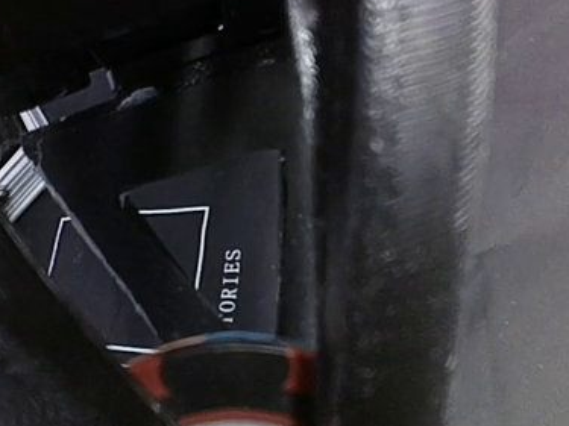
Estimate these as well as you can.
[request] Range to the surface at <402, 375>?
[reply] Maybe 1.6 in.
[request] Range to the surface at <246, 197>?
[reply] Maybe 9.2 in.
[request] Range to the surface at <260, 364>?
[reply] Maybe 2.7 in.
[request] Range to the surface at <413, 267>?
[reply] Maybe 1.4 in.
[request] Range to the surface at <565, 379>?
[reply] Maybe 6.2 in.
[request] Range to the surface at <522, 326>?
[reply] Maybe 6.7 in.
